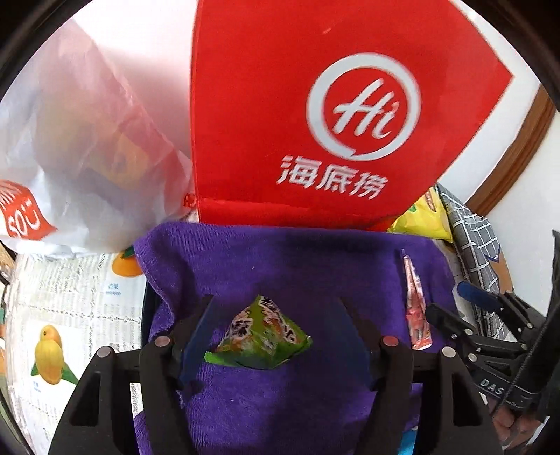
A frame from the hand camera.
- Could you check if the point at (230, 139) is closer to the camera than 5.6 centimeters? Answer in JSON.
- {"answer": false}
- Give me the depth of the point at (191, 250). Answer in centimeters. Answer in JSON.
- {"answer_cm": 17.8}
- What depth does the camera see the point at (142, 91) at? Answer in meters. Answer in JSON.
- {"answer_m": 0.157}
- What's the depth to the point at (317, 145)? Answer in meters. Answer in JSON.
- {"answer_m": 0.137}
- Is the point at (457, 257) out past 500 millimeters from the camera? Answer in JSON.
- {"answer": false}
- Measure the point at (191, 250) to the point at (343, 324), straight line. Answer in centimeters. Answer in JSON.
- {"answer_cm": 13.9}
